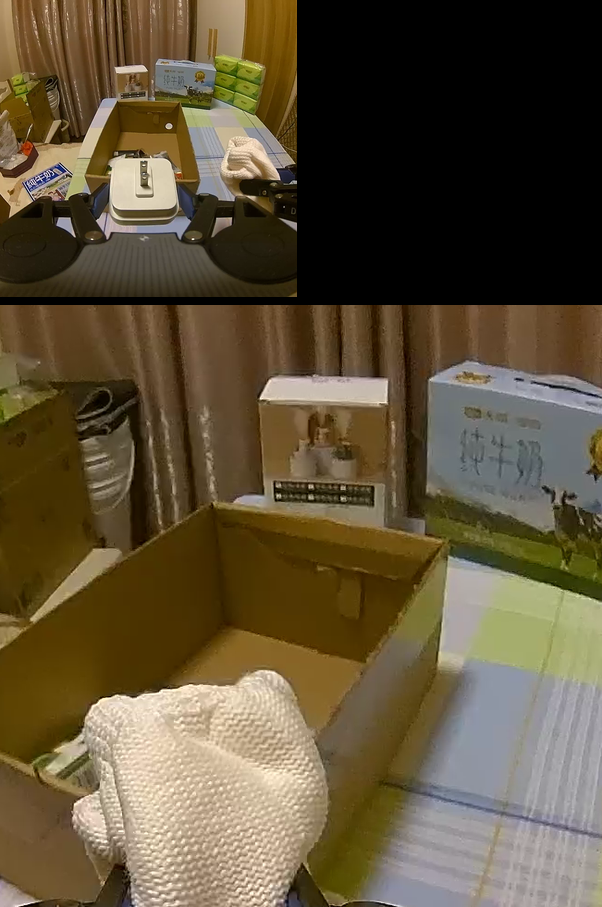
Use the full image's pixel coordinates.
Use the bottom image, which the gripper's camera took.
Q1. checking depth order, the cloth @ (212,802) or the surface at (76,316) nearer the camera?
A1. The cloth @ (212,802)

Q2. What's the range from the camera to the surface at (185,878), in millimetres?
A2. Roughly 110 mm

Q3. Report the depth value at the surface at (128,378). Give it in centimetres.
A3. Roughly 180.3 cm

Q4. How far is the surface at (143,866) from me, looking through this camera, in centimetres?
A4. Roughly 11.0 cm

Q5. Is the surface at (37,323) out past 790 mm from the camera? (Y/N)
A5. Y

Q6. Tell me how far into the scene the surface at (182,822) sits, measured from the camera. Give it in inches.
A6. Roughly 4.5 in

